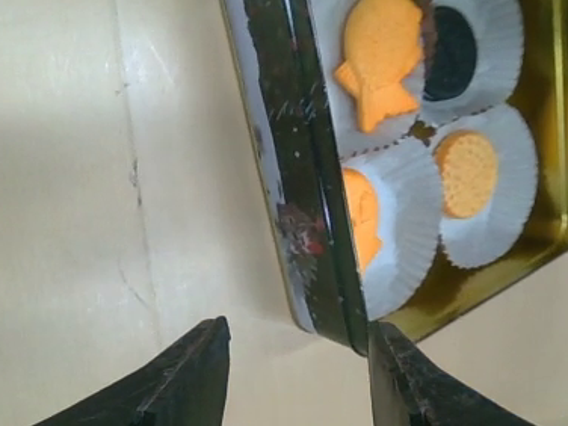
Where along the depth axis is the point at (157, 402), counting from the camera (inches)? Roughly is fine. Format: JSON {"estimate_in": 4}
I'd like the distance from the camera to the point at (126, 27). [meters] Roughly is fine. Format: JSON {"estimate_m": 0.23}
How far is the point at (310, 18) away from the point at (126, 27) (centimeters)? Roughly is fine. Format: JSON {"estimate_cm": 7}
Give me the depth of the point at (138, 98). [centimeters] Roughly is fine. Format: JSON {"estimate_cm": 23}
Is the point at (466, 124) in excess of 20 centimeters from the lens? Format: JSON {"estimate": true}
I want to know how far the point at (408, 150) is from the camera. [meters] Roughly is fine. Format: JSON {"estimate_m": 0.28}
